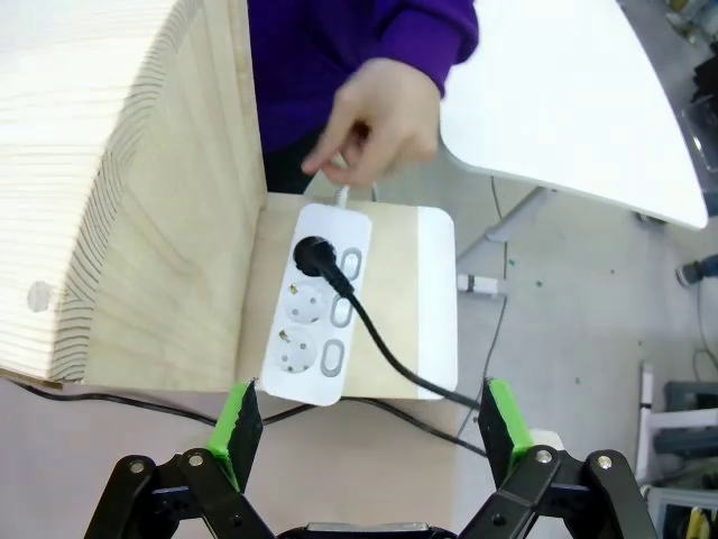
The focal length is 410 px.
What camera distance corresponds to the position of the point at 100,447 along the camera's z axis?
1.161 ft

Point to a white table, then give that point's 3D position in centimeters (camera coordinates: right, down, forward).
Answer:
(561,101), at (35.9, -31.4, 61.4)

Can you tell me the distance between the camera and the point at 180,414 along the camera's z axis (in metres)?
0.380

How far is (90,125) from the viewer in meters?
0.093

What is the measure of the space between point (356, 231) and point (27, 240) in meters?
0.301

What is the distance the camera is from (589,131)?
60.3cm

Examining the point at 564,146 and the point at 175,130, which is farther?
the point at 564,146

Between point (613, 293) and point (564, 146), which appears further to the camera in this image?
point (613, 293)

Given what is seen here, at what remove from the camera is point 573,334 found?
4.747 feet

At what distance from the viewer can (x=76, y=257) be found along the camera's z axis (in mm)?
86

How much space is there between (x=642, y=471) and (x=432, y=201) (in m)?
1.462

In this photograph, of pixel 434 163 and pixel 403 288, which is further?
pixel 434 163

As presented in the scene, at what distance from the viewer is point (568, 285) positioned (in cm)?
150.8

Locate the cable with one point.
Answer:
[389, 356]

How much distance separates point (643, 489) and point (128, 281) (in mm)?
1918

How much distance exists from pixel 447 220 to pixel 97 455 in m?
0.466

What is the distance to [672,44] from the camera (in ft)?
8.102

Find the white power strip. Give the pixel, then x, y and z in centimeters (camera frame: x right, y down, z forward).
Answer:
[320,338], at (-3.2, 4.8, 32.6)

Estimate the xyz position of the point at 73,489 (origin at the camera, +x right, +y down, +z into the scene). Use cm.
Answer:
(-32.3, 23.7, 33.3)

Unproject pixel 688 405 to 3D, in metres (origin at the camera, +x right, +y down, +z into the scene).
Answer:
(1.441, 0.558, 1.302)
